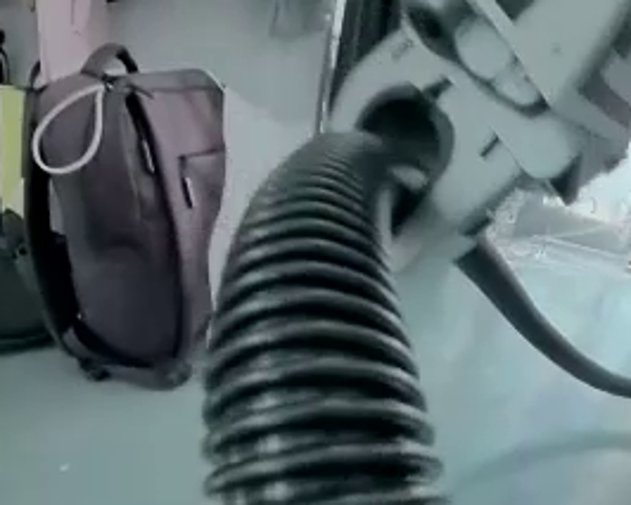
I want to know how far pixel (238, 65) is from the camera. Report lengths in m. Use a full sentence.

The distance from the camera to pixel (238, 65) is 0.984 meters.

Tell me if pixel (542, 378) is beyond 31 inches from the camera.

no

